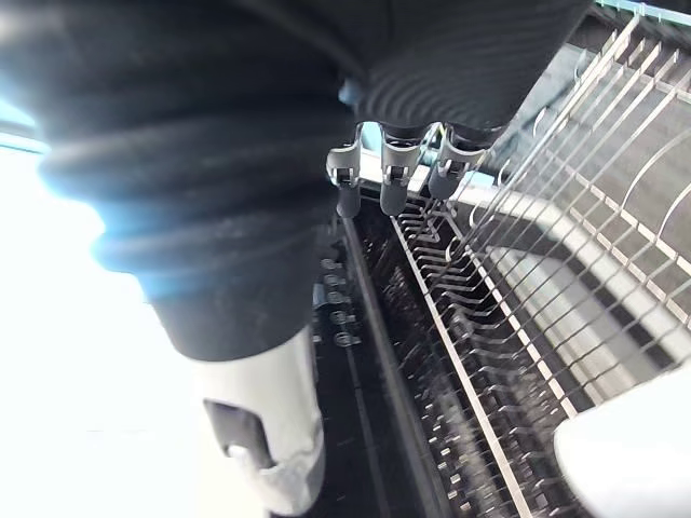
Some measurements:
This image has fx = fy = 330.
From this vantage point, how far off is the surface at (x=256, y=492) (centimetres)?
About 7.5 cm.
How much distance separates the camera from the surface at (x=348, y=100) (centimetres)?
About 6.1 cm.
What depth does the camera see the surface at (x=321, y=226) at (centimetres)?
About 6.5 cm.
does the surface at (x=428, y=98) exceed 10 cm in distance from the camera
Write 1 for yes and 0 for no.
0
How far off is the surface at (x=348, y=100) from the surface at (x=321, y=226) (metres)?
About 0.024 m.
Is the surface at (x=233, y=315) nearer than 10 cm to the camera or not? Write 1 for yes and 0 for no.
1
